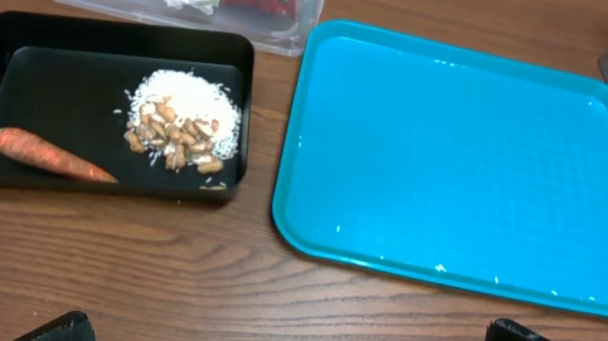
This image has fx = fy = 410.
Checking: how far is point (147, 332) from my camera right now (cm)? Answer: It's 33.0cm away.
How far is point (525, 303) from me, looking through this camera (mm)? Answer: Close to 399mm.
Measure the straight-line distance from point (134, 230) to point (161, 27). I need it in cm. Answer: I get 21.9cm.
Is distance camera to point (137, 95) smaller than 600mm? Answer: yep
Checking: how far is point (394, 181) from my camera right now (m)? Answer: That's 0.435m.
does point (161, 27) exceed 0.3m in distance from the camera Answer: yep
